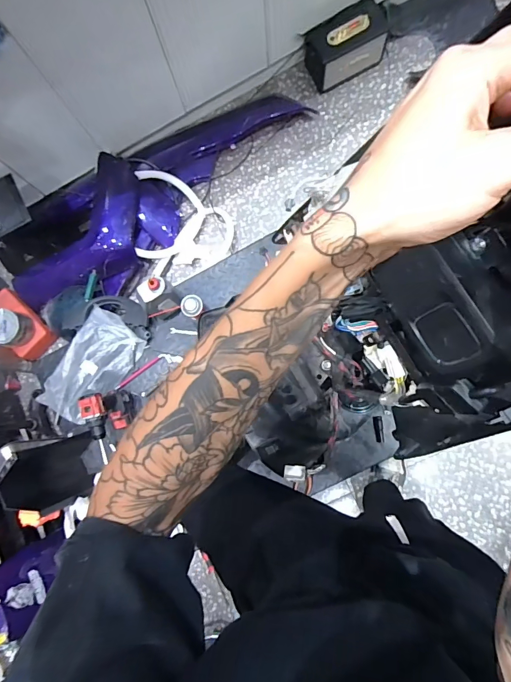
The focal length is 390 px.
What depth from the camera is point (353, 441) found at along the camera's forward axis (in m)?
1.14

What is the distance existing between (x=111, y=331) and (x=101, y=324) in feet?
0.16

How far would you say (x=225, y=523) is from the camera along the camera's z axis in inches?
21.25

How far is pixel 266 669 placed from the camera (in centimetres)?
24.5

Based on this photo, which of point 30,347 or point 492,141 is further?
point 30,347

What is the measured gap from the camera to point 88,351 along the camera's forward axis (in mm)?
1214

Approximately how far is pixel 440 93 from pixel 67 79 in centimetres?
146.1

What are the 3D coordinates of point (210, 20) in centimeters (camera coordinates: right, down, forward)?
(-14.6, -101.1, 128.4)

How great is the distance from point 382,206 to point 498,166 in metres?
0.05

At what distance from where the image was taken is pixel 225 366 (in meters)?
0.23

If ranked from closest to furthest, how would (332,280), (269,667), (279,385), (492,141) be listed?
(492,141) < (332,280) < (269,667) < (279,385)

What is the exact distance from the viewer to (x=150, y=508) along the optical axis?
24.8cm

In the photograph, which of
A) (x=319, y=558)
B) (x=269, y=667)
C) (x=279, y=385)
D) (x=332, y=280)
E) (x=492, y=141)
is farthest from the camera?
(x=279, y=385)

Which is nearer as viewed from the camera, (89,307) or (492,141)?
(492,141)

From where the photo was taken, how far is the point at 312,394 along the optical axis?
0.55 m

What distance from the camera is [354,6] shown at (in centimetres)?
135.5

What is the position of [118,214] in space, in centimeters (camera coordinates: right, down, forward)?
(-51.8, -46.9, 145.9)

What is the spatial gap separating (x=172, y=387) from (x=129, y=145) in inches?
62.55

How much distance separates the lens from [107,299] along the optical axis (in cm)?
131.6

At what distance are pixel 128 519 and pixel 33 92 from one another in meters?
1.50

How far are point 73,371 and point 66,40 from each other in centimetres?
98.2

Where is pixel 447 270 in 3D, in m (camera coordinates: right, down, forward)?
(0.134, -0.048, 0.280)
